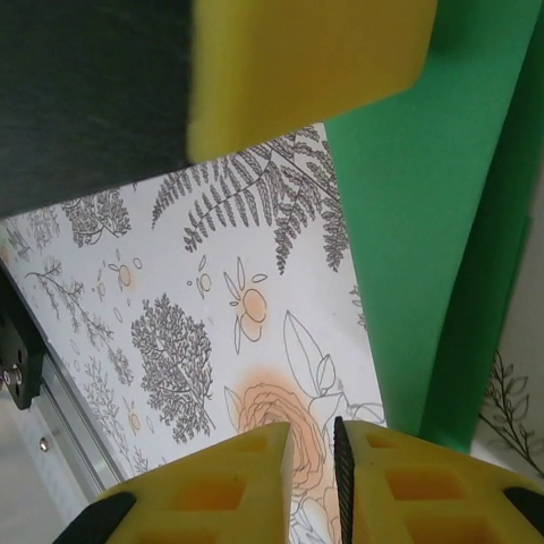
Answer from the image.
How far in front of the tool tip does the paper located at [433, 227] sit along the tool axis, ignoring sideways offset? Answer in inches.
0.6 in
You're looking through the wrist camera. How would you move to aim straight at the paper located at [433, 227]?
Options: left 0.9 in; down 1.7 in | left 0.9 in; up 1.7 in | right 0.9 in; down 1.7 in | right 0.9 in; up 1.7 in
right 0.9 in; up 1.7 in
